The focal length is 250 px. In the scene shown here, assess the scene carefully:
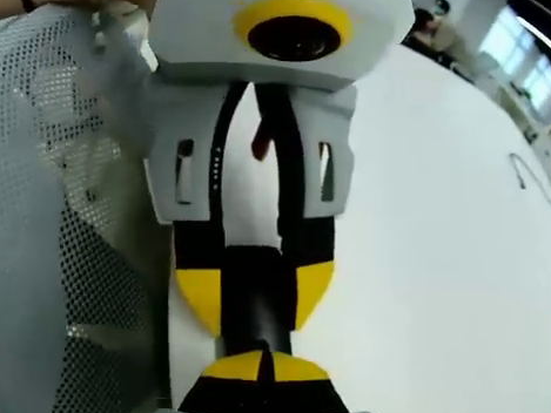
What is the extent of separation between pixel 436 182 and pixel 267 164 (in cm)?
19.2

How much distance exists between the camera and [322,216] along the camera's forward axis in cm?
10.7

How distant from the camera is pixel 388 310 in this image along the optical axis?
0.503ft

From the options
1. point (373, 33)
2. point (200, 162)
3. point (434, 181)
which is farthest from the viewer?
point (434, 181)

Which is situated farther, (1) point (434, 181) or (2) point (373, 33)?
(1) point (434, 181)

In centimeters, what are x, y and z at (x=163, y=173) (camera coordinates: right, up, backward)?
(-4.3, 1.4, -9.0)

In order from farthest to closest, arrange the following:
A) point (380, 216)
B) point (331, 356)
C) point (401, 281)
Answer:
1. point (380, 216)
2. point (401, 281)
3. point (331, 356)

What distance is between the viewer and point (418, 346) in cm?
14.2

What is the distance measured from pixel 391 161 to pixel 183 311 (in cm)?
23.0

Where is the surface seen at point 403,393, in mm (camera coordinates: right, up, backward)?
(95, -129, -122)

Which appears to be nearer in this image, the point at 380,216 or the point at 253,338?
the point at 253,338

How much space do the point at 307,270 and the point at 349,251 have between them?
0.071 m

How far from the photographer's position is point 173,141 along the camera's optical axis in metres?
0.088

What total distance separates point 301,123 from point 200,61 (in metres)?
0.047

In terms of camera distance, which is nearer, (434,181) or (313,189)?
(313,189)

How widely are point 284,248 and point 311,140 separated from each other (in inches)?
2.03

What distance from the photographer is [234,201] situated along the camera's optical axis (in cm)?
17.3

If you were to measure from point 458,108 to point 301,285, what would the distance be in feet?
1.791

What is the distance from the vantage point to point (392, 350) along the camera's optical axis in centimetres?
13.9

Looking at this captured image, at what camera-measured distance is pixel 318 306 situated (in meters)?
0.146

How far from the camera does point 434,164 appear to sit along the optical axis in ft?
0.832

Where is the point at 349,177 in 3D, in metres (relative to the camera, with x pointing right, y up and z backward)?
(0.033, 0.013, -0.108)

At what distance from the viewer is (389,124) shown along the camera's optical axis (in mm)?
270
